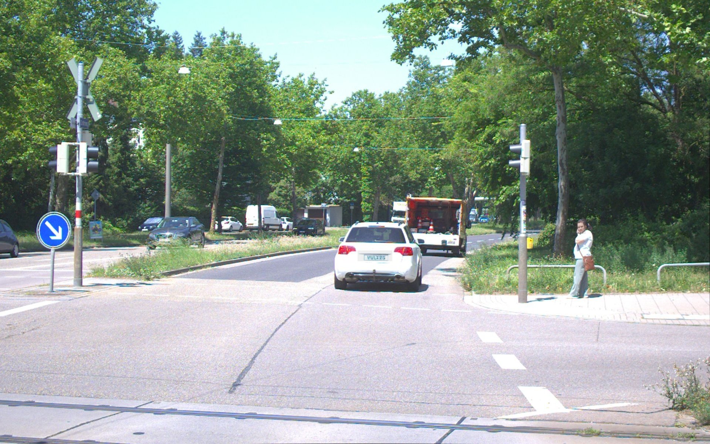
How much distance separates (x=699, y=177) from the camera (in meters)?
43.2

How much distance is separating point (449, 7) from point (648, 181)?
1087 cm

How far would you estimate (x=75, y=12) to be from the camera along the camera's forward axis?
69066mm

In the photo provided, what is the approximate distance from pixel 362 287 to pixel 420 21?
433 inches

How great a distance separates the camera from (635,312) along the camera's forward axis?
2109 cm

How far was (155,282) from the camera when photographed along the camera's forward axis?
26.6 metres

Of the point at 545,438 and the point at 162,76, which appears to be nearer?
the point at 545,438

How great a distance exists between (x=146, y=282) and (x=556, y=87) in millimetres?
22430

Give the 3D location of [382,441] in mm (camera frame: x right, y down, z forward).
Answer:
(200, 1496, 8513)

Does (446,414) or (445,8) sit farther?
(445,8)

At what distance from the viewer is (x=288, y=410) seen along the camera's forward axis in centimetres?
1002

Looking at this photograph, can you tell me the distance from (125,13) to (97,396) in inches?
2405

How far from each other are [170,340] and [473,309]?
8067 mm

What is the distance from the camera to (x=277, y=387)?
11.2 m

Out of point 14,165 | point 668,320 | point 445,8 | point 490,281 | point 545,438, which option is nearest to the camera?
point 545,438

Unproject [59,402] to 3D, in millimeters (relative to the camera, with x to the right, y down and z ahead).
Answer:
(-2377, 1487, 10266)

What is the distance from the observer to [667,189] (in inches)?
1588

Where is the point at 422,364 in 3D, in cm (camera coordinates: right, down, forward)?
(73, 152, 1320)

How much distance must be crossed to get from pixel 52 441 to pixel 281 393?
258 centimetres

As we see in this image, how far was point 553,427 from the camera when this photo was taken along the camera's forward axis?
30.5ft

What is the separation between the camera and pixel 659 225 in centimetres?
3830

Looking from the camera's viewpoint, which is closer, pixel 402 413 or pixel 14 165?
pixel 402 413

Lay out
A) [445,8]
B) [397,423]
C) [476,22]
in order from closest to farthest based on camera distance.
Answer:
[397,423], [445,8], [476,22]
